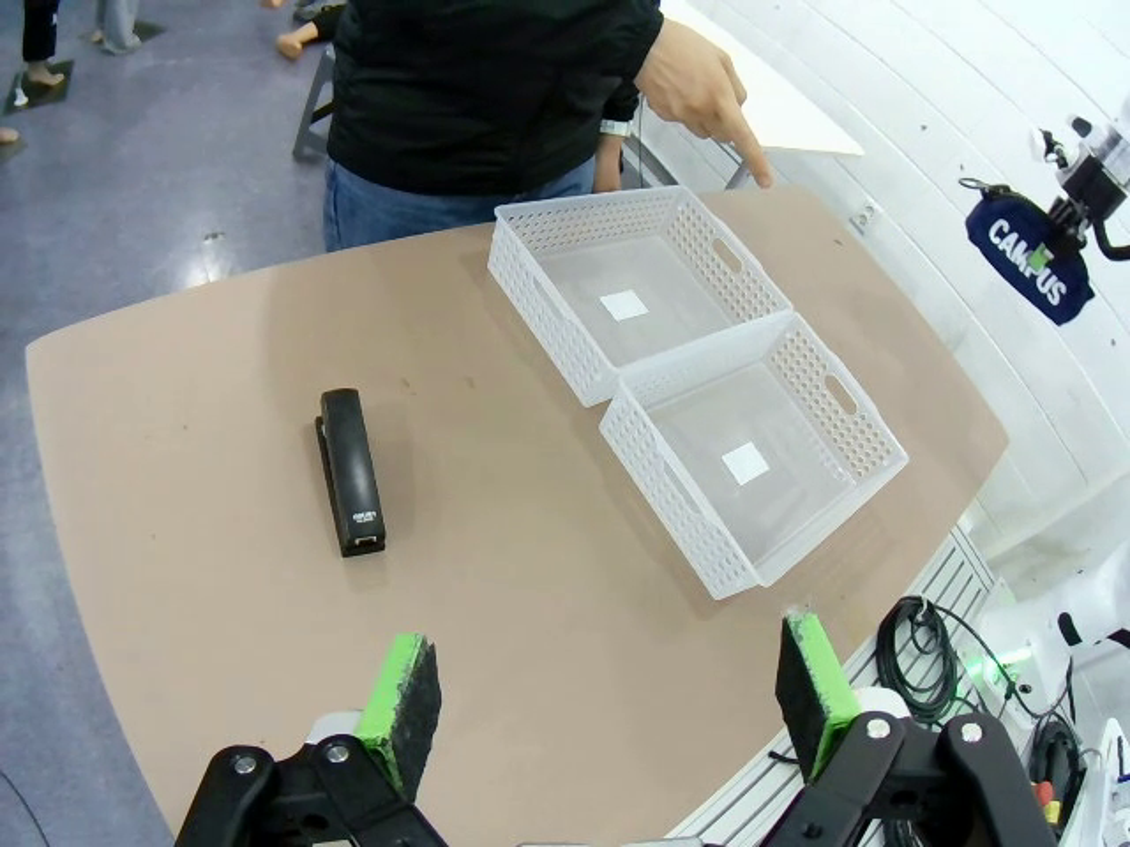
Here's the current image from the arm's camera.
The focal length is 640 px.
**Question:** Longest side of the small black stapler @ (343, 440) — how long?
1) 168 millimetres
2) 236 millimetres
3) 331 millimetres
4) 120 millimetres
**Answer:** 4

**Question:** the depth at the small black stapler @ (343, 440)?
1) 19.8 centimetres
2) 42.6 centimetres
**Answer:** 2

